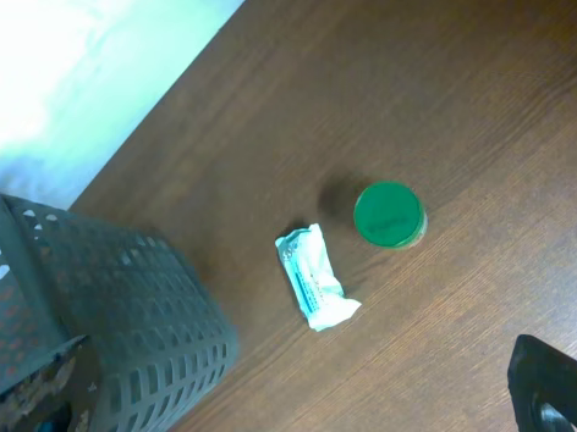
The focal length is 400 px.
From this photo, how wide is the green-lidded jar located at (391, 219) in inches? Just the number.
2.8
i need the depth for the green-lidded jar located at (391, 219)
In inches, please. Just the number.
15.4
